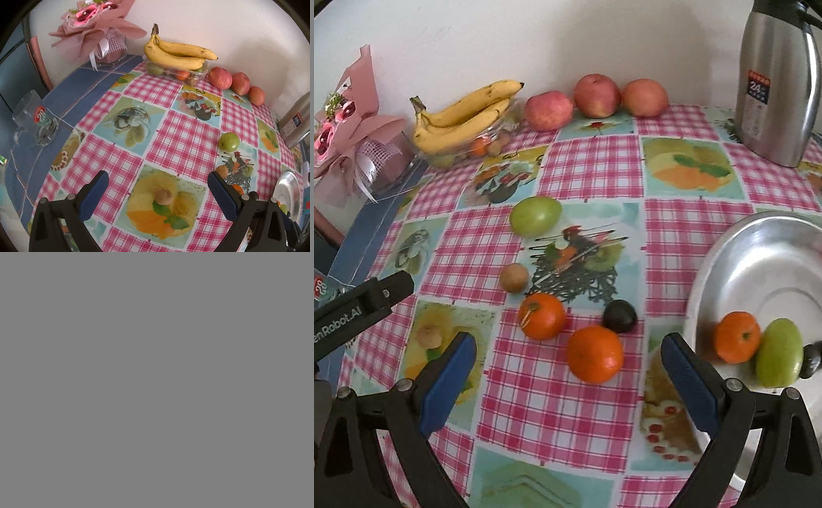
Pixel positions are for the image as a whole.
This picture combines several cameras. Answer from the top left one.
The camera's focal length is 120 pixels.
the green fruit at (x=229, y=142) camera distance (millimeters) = 191
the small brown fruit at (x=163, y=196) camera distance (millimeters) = 152
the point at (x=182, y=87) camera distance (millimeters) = 304
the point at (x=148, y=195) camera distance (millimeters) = 169
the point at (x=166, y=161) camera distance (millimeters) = 200
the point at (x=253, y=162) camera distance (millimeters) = 204
